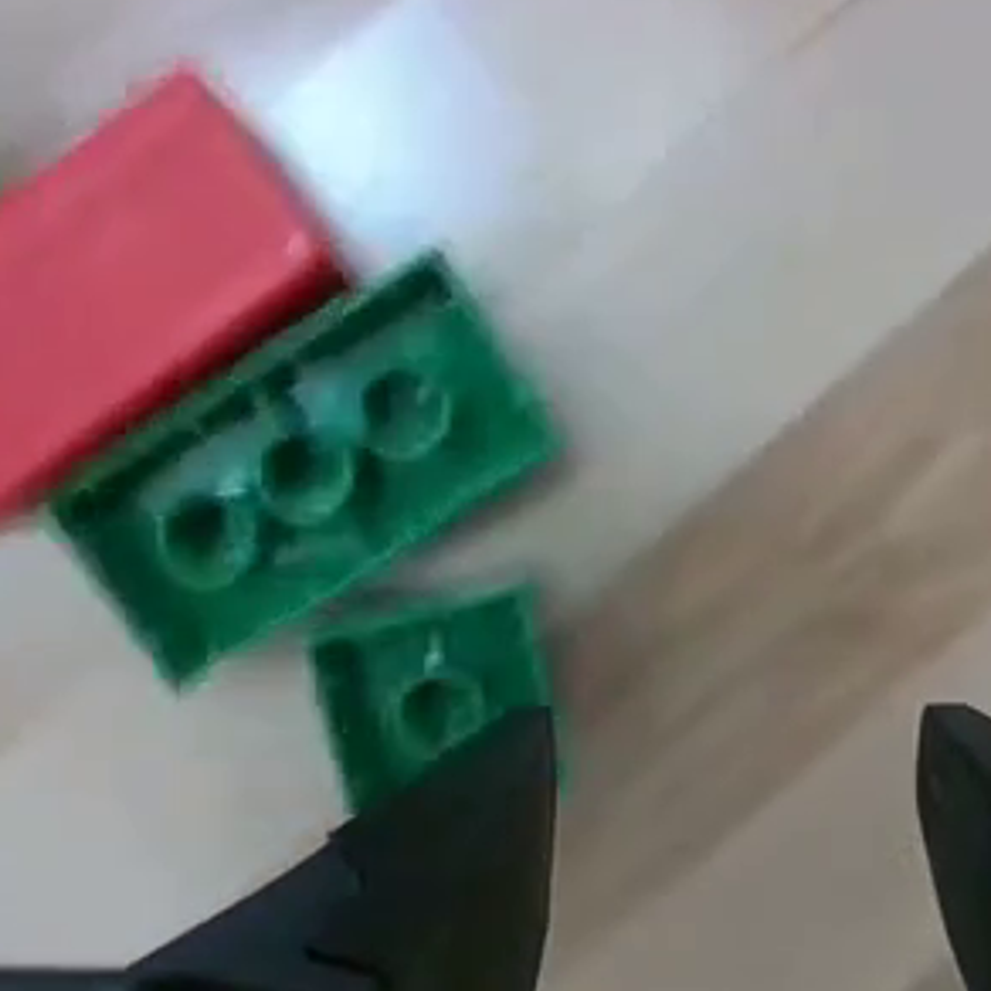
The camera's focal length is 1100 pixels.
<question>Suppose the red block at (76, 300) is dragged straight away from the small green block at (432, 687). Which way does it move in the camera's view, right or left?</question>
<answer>left</answer>
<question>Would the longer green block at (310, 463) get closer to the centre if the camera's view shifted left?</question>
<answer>yes</answer>
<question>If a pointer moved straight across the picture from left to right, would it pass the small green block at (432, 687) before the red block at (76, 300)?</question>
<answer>no</answer>
